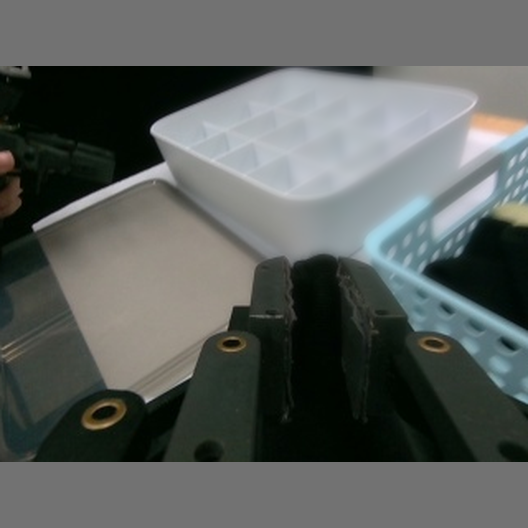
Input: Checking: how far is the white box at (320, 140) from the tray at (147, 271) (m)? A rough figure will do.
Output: About 0.23 meters.
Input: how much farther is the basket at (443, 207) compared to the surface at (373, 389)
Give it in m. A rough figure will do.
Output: About 0.15 meters.
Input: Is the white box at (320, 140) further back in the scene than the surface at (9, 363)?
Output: Yes.
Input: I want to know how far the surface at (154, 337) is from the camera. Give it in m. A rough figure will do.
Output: About 0.29 meters.
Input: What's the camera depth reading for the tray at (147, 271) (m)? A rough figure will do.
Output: About 0.36 meters.
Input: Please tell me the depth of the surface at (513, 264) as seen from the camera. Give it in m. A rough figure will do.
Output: About 0.21 meters.
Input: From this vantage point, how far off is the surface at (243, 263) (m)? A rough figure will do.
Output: About 0.34 meters.
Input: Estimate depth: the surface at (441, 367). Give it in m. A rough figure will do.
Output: About 0.06 meters.
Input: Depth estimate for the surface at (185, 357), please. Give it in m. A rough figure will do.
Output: About 0.27 meters.
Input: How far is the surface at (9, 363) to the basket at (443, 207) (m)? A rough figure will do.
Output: About 0.35 meters.
